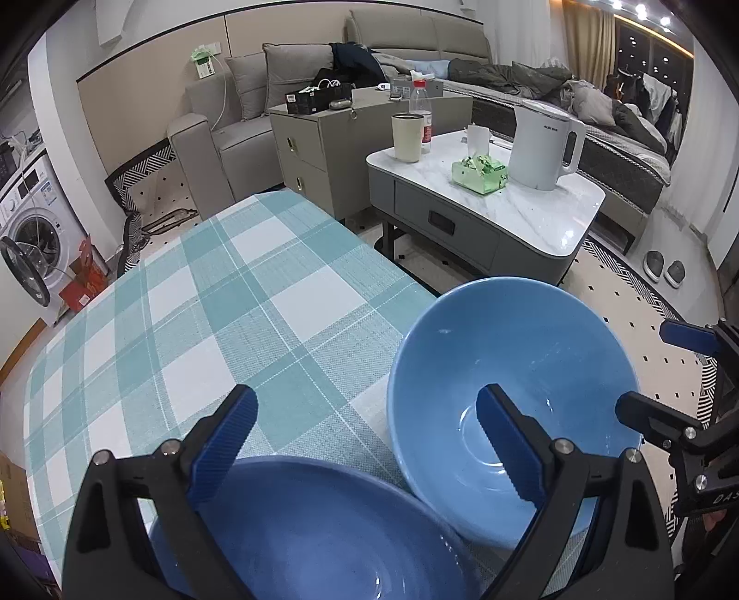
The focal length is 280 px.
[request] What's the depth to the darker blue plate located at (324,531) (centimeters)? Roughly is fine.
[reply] roughly 13 centimeters
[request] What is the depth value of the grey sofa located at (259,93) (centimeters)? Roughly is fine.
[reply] roughly 121 centimeters
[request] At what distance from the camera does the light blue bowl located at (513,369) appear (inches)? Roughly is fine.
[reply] roughly 8 inches
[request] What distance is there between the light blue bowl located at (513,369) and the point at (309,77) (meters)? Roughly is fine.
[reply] roughly 1.70 meters
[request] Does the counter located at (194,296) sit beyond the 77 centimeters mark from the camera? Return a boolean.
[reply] false
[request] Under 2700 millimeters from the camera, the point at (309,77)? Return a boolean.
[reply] true
